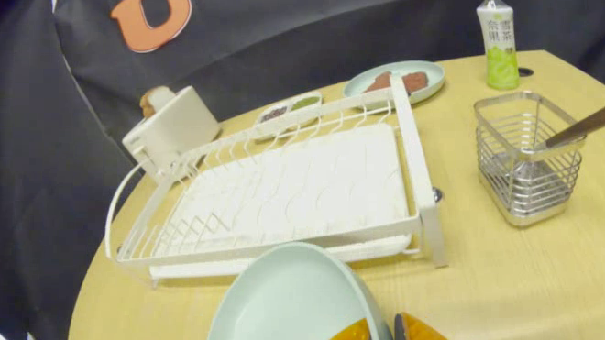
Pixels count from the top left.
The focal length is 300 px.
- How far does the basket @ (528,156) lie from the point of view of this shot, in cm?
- About 17.1 cm
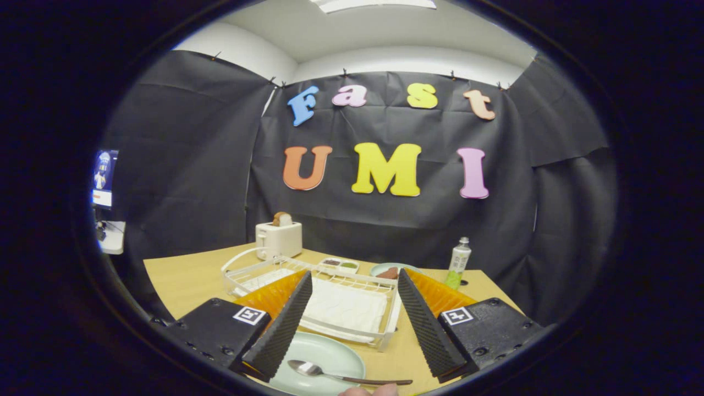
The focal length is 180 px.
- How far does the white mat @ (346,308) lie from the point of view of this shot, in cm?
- About 35.1 cm
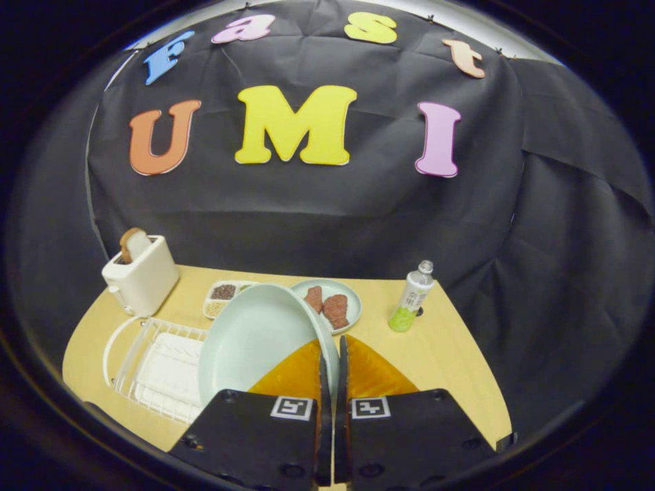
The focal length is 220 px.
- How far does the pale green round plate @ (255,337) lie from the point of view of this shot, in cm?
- About 20.4 cm
